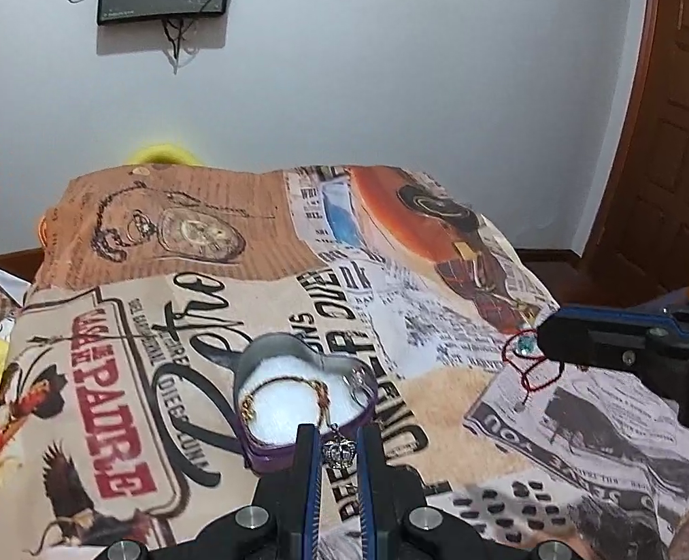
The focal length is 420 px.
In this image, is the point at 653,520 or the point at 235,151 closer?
the point at 653,520

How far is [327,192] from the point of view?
784mm

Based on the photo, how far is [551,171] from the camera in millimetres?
1824

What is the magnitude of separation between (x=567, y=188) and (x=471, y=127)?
0.734 meters

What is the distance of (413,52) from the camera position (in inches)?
52.88

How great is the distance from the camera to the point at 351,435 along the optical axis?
0.256 m

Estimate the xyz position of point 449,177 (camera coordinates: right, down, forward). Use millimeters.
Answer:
(434, -434, 1671)

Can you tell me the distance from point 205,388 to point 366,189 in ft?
1.857

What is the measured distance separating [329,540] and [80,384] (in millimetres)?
213

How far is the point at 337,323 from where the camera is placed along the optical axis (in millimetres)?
380

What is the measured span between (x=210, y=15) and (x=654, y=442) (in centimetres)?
139.3

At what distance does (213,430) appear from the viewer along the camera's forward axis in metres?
0.269

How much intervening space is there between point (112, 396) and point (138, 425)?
0.114 ft

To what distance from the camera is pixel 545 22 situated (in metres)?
1.398

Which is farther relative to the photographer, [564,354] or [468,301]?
[468,301]

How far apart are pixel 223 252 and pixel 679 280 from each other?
1.938 metres

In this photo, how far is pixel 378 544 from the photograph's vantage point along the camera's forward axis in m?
0.069

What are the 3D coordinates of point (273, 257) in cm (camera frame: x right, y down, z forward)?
(-9.7, -3.2, 57.2)

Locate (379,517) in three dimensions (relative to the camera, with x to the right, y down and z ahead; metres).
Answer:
(0.007, 0.048, 0.076)

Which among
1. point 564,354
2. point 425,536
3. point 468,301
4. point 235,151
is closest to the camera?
point 425,536

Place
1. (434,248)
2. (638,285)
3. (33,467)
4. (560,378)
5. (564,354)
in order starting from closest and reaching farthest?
(564,354) < (33,467) < (560,378) < (434,248) < (638,285)

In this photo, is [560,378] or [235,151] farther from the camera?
[235,151]

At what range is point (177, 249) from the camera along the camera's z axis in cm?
52.8
